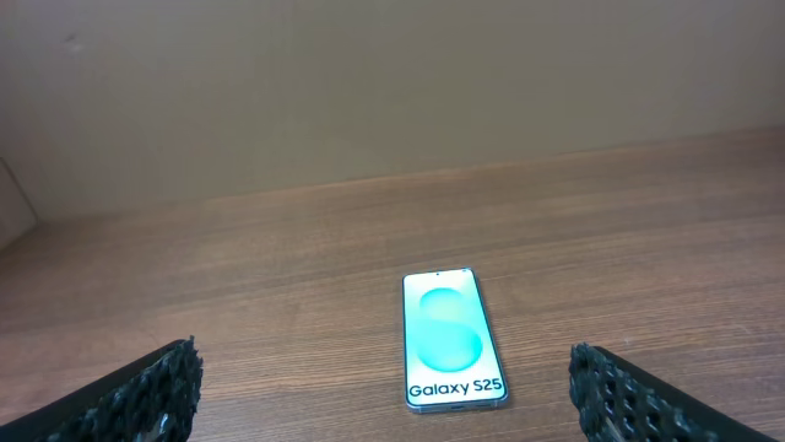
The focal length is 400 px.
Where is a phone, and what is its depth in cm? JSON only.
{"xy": [454, 375], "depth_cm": 28.6}
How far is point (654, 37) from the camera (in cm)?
54.8
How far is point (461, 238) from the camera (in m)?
0.447
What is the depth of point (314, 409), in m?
0.279
